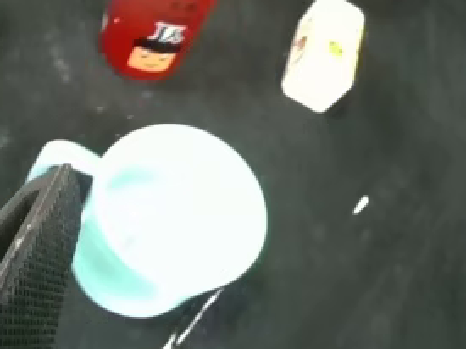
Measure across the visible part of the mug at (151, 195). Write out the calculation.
True size ~ 7.7 cm
Edges: (124, 136), (197, 295)
Size in pixels = sqrt((197 - 124)**2 + (295 - 136)**2) = 175 px
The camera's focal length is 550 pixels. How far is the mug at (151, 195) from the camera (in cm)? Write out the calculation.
Depth = focal length * true size / size in pixels = 550 * 7.7 / 175 = 24.2 cm
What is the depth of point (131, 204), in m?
0.234
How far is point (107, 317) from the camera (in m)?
0.302
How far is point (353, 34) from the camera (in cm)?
42.8
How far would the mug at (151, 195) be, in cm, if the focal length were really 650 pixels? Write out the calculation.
Depth = focal length * true size / size in pixels = 650 * 7.7 / 175 = 28.6 cm
